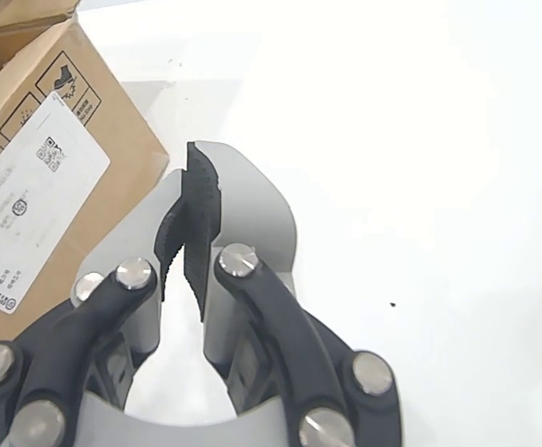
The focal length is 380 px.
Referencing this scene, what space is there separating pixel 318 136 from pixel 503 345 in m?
0.187

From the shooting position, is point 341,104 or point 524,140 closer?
point 524,140

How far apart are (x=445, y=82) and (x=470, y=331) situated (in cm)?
19.5

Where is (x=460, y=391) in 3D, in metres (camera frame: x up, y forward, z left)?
(-0.086, 0.224, -0.096)

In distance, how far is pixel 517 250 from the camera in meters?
0.251

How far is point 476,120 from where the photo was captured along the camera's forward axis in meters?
0.299

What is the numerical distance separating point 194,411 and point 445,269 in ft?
0.576

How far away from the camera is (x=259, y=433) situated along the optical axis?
6.5cm

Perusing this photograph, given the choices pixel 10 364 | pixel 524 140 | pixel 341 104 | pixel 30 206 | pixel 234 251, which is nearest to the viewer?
pixel 10 364

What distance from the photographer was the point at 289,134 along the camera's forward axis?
33.5 cm

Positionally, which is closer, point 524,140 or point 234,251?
point 234,251

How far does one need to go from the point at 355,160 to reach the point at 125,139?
0.602 ft

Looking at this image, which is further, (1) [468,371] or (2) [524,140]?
(2) [524,140]

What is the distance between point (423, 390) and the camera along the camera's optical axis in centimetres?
22.8

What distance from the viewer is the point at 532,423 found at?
8.31 inches

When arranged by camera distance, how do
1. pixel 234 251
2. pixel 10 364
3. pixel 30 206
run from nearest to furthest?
pixel 10 364 < pixel 234 251 < pixel 30 206

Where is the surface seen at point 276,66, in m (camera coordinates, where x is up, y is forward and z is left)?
(0.159, 0.381, -0.005)

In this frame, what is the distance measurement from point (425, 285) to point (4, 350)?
9.21 inches

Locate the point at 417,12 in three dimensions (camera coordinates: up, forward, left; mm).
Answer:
(202, 369, -141)

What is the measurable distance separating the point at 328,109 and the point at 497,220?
0.498 ft

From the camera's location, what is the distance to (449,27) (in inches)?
13.79

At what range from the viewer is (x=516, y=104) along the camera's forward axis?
298mm

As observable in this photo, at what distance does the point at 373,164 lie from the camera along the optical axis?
0.302 m
